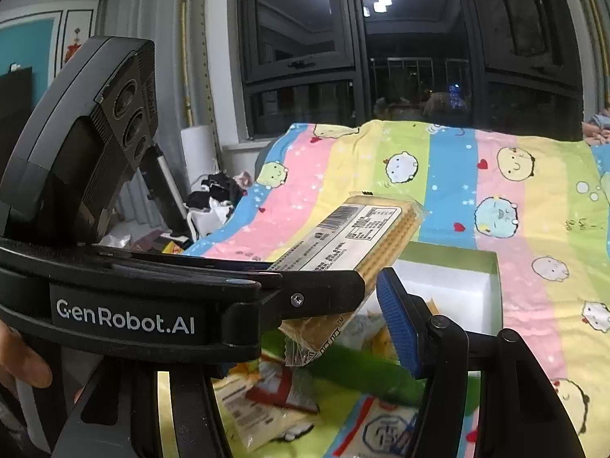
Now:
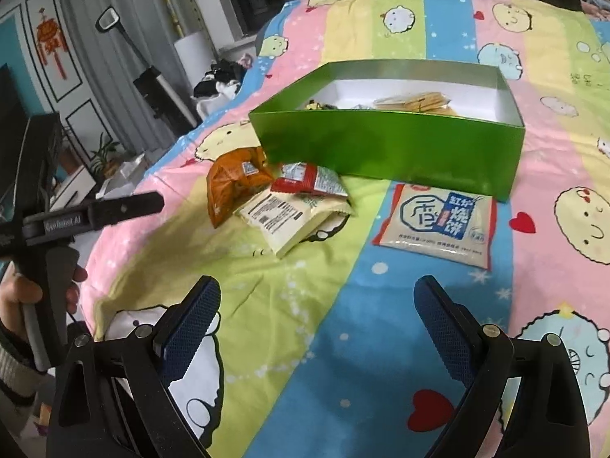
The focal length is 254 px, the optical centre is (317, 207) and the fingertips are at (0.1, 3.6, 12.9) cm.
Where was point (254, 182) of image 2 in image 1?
[231, 371]
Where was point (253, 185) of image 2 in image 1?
[230, 372]
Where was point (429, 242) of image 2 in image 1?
out of view
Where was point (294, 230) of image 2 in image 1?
[264, 434]
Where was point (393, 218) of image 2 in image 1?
[356, 435]
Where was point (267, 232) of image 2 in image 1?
[239, 427]
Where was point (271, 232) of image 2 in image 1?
[243, 429]
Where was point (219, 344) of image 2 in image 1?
out of view
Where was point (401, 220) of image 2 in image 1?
[363, 439]
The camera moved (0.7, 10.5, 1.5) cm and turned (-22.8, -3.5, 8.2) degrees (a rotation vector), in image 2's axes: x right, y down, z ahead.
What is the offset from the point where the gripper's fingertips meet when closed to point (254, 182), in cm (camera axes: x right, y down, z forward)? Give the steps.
In image 1: (231, 371)
Lens distortion: too large to triangulate
Depth ≈ 24.7 cm
Right of the camera ≈ -6.3 cm
Down from the camera ≈ -2.5 cm
From the fingertips = (right, down, depth) - fingertips = (-6.3, -2.5, 24.7) - (0.1, 3.6, 12.9) = (-6.4, -6.1, 11.8) cm
Between the fingers? no
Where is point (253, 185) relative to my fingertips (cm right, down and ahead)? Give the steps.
In image 1: (230, 372)
Lens distortion: too large to triangulate
Depth ≈ 24.9 cm
Right of the camera ≈ -6.5 cm
Down from the camera ≈ -2.2 cm
From the fingertips = (right, down, depth) - fingertips = (-6.5, -2.2, 24.9) - (0.1, 3.6, 12.9) = (-6.6, -5.8, 12.0) cm
Between the fingers? no
